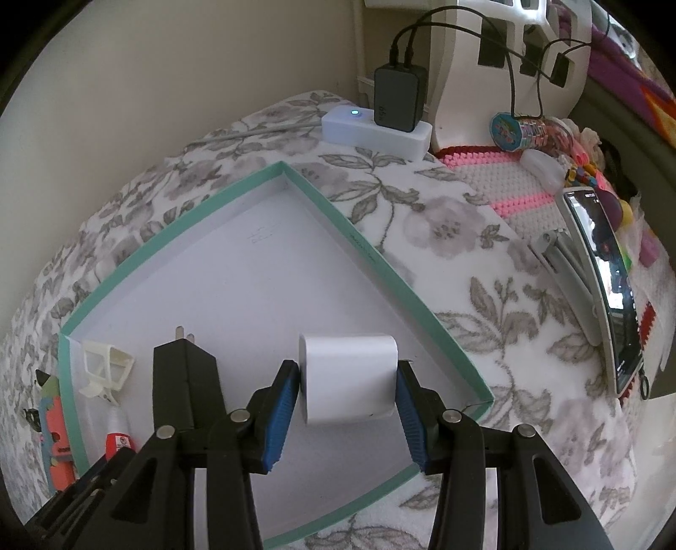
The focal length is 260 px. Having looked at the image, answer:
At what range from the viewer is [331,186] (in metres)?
0.216

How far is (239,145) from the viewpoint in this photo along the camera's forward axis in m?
0.271

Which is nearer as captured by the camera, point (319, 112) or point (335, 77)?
point (319, 112)

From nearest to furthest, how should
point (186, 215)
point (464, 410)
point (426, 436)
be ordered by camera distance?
1. point (426, 436)
2. point (464, 410)
3. point (186, 215)

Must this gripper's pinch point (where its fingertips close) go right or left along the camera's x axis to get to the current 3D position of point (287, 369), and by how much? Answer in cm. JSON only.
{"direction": "left", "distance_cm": 2.4}

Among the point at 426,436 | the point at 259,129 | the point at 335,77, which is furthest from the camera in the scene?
the point at 335,77

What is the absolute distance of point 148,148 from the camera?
0.289 meters

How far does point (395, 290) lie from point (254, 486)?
0.144 meters

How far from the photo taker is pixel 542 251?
0.579 feet

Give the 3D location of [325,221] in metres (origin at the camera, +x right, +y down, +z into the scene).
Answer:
(-0.013, -0.057, 0.185)

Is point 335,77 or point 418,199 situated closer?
point 418,199

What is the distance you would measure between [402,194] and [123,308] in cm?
27.2

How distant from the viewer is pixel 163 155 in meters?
0.315

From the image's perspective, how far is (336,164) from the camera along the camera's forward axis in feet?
0.760

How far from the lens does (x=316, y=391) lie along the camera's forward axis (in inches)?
3.83

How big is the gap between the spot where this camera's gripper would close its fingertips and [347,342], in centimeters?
3.0

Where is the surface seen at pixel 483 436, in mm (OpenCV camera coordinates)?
(46, 45, 66)

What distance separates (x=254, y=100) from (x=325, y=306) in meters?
0.404

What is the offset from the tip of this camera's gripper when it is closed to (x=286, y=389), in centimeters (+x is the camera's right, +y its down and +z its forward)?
(-2.2, -0.2, -3.7)

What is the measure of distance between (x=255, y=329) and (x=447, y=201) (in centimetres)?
18.4

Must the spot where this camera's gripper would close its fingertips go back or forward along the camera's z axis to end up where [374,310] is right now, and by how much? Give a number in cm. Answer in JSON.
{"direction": "forward", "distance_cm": 3.1}

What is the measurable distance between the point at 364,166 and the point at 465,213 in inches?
4.14

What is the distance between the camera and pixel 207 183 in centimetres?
23.9

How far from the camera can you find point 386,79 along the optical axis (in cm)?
16.4

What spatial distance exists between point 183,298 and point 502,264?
9.66 inches

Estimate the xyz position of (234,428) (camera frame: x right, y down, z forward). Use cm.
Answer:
(-3.2, 3.9, 6.6)

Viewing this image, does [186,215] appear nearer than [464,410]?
No
